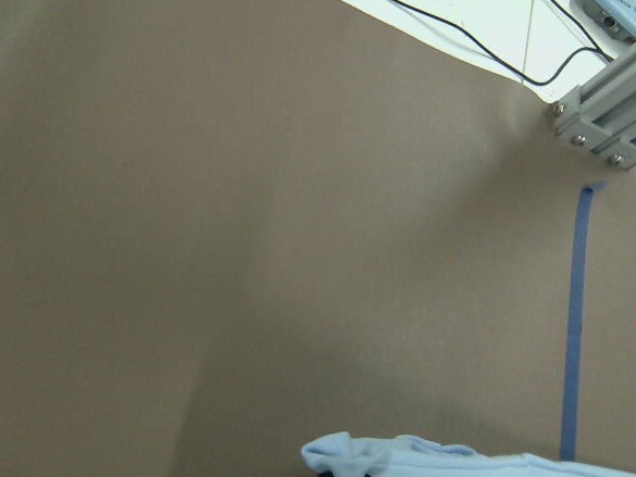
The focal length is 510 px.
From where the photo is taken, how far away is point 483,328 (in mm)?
294

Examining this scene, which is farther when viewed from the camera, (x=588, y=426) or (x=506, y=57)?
(x=506, y=57)

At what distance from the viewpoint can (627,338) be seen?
0.326m

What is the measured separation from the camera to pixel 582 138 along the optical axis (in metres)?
0.358

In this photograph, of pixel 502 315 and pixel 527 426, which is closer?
pixel 527 426

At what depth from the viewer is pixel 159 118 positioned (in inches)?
10.89

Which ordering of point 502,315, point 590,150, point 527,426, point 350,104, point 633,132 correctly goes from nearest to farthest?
point 527,426 → point 502,315 → point 350,104 → point 633,132 → point 590,150

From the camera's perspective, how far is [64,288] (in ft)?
0.756

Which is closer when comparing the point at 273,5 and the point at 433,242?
the point at 433,242

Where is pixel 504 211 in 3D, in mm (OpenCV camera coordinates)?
(122, -18, 331)

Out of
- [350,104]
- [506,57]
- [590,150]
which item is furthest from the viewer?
[506,57]

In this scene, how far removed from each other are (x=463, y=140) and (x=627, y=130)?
112mm

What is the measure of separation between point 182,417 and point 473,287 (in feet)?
0.585

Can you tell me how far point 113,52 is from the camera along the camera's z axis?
0.927 ft

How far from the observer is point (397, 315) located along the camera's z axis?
28.0 centimetres

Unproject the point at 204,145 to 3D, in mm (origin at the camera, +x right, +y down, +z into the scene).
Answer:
(-63, -52, 280)

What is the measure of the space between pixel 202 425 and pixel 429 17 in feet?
1.567

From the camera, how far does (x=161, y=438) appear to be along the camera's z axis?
22.2 cm

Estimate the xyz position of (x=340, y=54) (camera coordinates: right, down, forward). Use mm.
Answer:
(15, -122, 335)

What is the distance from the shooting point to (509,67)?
0.550 meters

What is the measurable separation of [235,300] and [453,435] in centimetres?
13.3

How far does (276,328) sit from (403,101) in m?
0.178

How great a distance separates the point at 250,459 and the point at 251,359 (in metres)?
0.045
